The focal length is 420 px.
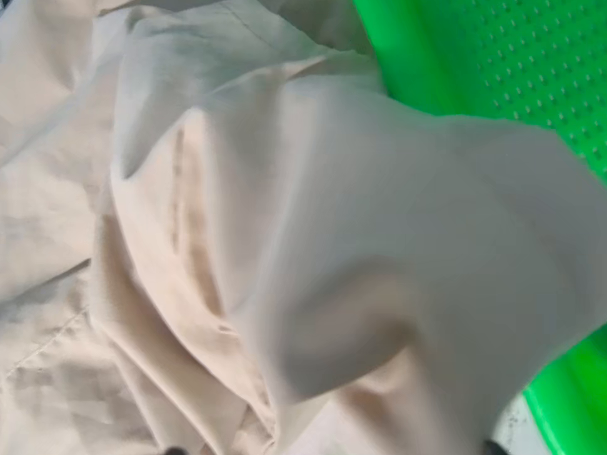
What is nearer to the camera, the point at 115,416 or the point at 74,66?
the point at 115,416

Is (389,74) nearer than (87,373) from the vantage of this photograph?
Yes

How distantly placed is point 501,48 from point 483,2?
3.0 cm

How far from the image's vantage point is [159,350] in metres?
0.234

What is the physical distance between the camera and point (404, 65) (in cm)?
16.5

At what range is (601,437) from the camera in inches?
5.50

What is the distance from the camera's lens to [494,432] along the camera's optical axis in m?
0.097

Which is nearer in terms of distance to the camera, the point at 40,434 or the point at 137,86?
the point at 137,86

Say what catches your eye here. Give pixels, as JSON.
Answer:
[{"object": "beige shorts", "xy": [364, 256]}]

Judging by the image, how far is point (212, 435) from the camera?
9.64 inches

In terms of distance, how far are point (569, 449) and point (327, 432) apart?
0.157m

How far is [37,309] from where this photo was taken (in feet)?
0.840

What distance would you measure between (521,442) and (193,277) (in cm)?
19.4

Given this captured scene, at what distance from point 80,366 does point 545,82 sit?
1.012ft

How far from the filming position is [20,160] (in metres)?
0.279

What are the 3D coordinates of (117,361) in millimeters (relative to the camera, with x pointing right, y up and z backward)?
(-105, -72, -246)

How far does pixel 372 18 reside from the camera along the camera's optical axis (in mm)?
171

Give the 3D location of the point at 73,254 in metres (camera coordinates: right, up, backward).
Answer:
(-0.138, -0.016, -0.263)
